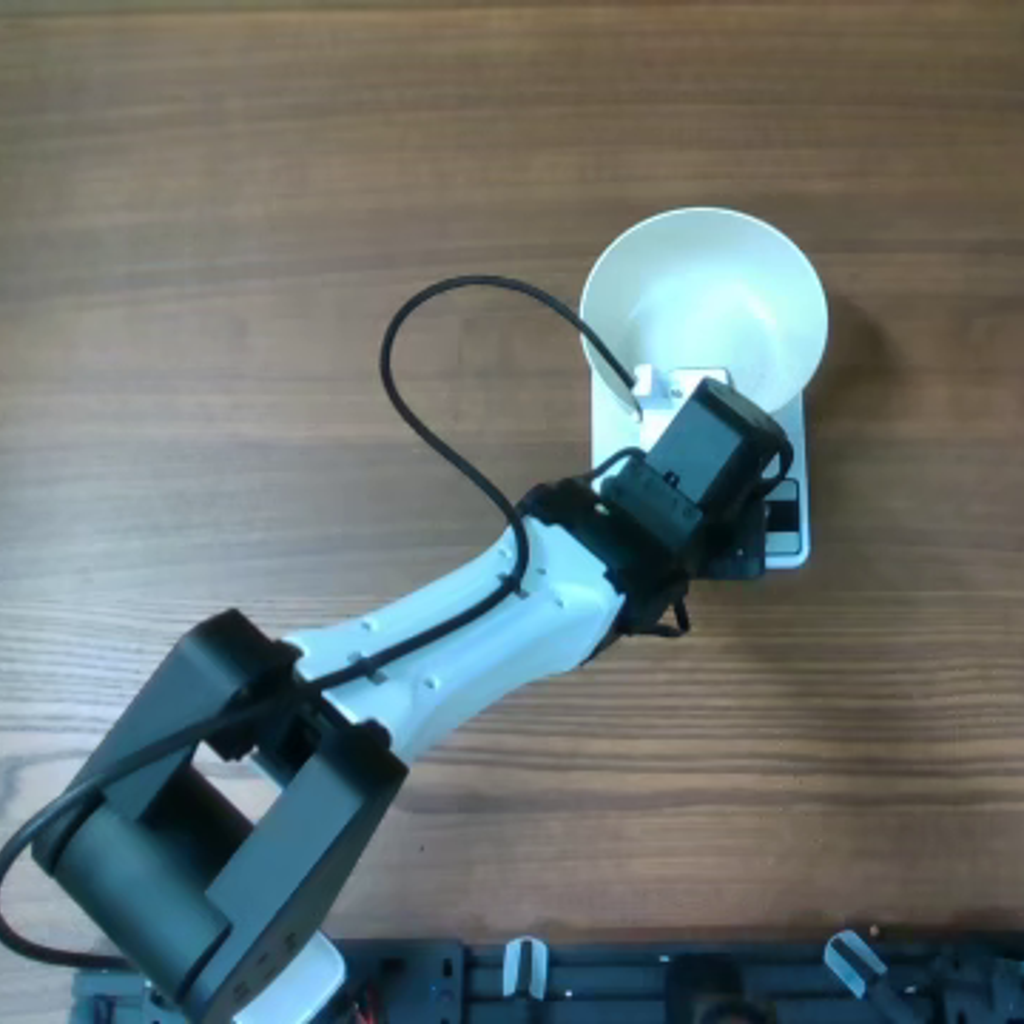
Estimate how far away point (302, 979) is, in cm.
63.7
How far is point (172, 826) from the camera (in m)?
0.460
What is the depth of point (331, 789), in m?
0.434
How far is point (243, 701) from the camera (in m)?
0.480
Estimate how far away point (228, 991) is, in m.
0.442
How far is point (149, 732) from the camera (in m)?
0.451
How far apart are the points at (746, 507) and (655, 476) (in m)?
0.128
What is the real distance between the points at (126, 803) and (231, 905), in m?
0.053
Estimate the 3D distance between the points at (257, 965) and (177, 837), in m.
0.053
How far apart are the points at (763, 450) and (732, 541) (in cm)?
12.3
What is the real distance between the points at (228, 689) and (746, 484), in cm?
31.9
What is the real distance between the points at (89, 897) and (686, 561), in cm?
34.5
